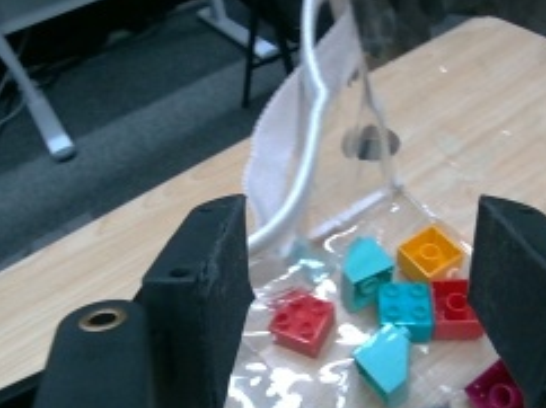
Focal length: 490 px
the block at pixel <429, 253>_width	3.7 cm
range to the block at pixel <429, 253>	32.7 cm
